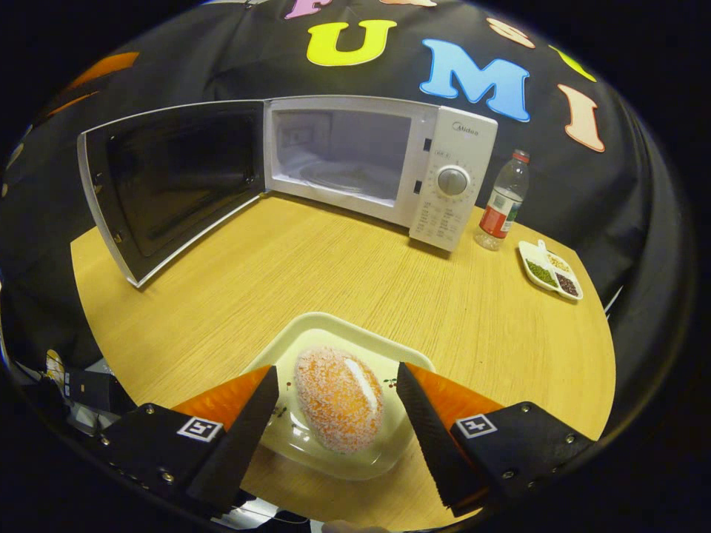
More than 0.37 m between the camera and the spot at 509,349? No.
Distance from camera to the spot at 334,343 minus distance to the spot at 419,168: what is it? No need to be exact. -0.10 m.
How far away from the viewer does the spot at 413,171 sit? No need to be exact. 0.33 m.
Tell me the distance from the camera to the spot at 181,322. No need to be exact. 0.20 m.
